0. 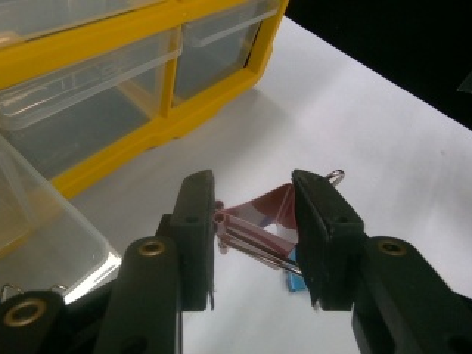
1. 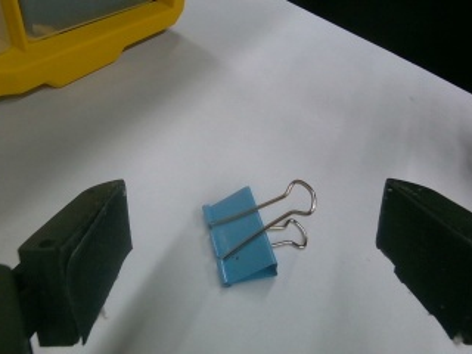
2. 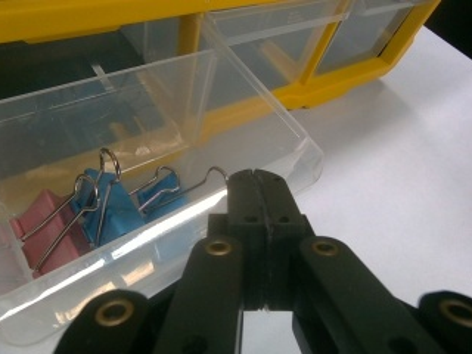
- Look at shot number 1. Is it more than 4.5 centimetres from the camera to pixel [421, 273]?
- yes
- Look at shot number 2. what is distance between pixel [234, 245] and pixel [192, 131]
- 14.9 centimetres
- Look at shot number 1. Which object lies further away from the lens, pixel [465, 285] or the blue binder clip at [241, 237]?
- the blue binder clip at [241, 237]
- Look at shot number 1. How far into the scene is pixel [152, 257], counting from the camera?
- 14.5 centimetres
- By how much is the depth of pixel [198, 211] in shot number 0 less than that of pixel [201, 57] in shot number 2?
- 7.8 centimetres
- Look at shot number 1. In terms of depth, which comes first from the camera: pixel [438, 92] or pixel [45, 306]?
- pixel [45, 306]
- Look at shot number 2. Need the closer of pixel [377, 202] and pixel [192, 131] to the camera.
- pixel [192, 131]
